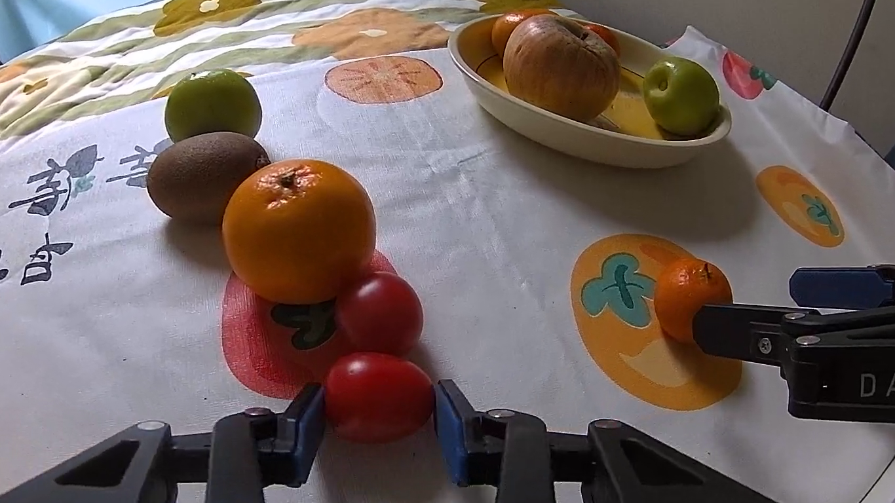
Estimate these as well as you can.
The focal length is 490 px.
Set the gripper width for the round orange seen at (299, 221): how wide is it (centimetres)?
Answer:
5.8
how far away is the green apple seen at (682, 97) from the camera in this shot
(Unit: centimetres)
Answer:
25.4
So which is further, the round orange seen at (299, 221) or the kiwi seen at (194, 177)?
Answer:
kiwi
